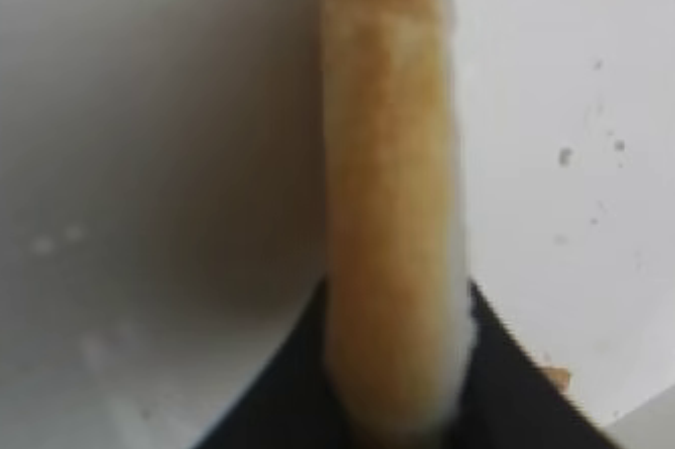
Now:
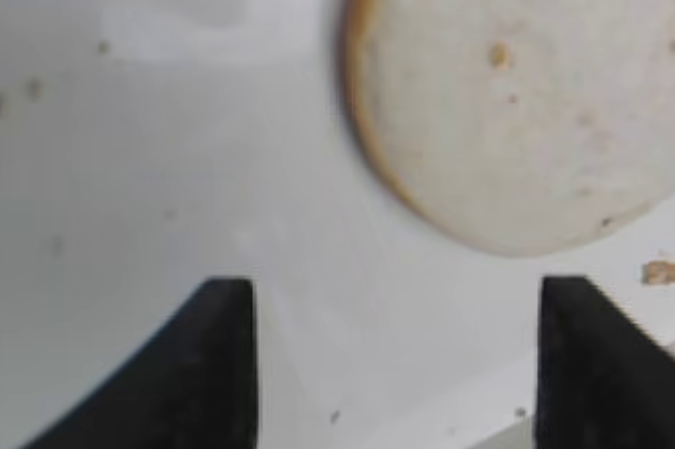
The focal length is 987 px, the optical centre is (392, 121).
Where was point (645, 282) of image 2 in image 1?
hidden
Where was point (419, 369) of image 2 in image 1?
out of view
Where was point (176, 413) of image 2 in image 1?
on the gripper
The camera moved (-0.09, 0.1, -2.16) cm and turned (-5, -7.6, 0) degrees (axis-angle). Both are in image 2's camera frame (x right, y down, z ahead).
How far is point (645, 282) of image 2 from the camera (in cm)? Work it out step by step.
Same point in image 1: hidden, so can't triangulate
Depth by eye ≈ 24.2 cm
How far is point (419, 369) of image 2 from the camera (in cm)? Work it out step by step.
Same point in image 1: out of view, so can't triangulate
Depth by eye ≈ 22.3 cm
